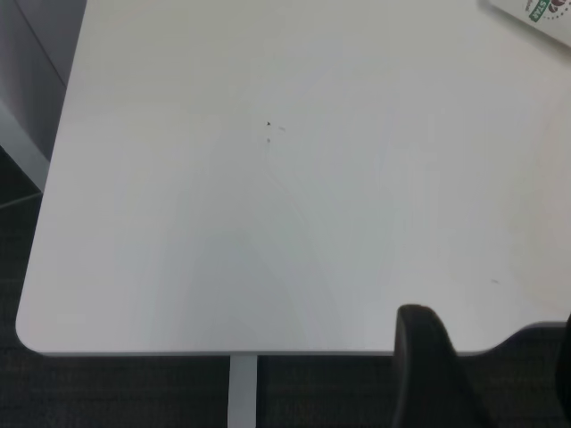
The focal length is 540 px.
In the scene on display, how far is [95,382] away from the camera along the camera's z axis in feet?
4.29

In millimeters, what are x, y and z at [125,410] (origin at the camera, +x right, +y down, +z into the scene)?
(-386, 442, 1280)

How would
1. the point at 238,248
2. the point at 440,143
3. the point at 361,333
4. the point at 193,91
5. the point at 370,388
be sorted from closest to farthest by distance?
1. the point at 361,333
2. the point at 238,248
3. the point at 440,143
4. the point at 193,91
5. the point at 370,388

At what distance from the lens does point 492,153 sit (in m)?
0.56

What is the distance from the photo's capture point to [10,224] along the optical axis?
1496 millimetres

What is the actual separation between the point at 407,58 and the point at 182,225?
310 mm

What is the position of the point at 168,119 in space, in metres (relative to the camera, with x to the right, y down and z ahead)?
(-0.132, -0.109, 0.588)

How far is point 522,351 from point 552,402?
0.13 m

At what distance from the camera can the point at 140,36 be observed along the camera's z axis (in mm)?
639

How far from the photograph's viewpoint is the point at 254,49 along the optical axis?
0.62 m

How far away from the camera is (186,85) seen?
0.61 metres

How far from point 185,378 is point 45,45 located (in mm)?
818

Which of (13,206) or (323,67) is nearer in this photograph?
(323,67)

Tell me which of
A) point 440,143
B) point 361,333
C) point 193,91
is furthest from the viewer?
point 193,91

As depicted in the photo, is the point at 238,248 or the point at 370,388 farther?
the point at 370,388

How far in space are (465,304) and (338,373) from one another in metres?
0.86

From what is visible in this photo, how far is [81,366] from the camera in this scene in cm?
132.5

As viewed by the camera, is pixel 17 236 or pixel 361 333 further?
pixel 17 236

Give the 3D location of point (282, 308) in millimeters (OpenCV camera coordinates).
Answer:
(-8, 80, 495)

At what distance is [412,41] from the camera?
622 mm

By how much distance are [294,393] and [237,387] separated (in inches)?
5.29

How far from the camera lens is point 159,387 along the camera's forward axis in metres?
1.30

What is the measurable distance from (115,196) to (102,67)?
16.9cm
